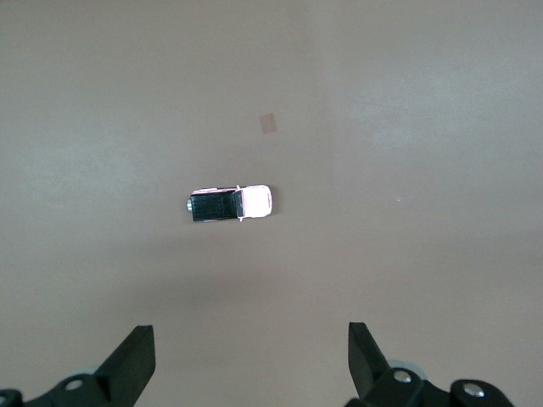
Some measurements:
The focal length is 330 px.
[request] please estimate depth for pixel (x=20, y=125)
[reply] Pixel (x=20, y=125) sits about 559 mm away.
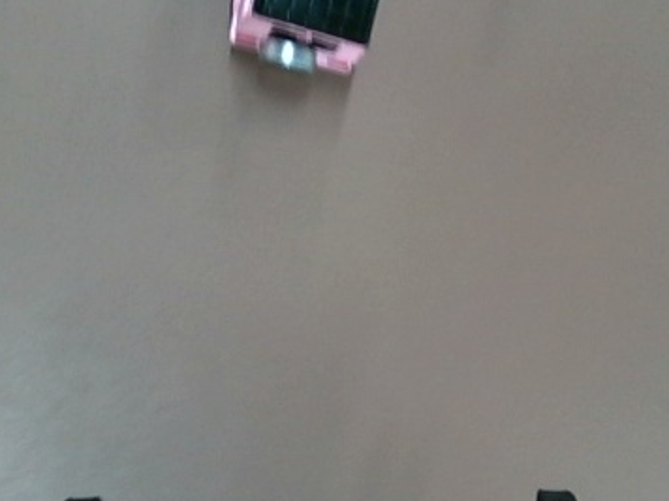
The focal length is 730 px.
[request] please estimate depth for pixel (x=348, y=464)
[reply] Pixel (x=348, y=464) sits about 339 mm away.
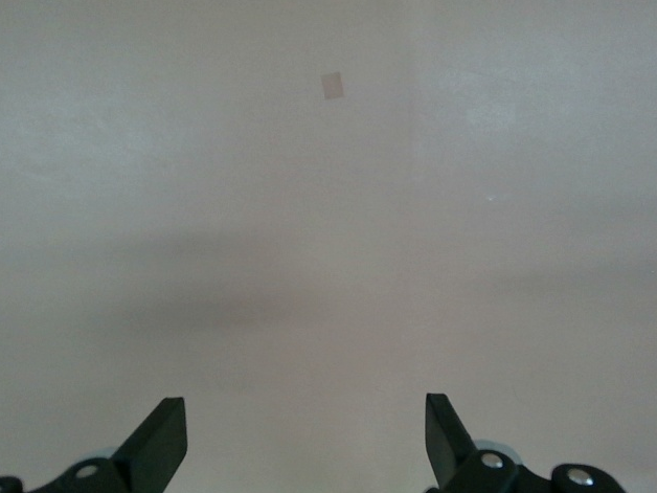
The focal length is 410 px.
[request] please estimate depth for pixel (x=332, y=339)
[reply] Pixel (x=332, y=339) sits about 565 mm away.
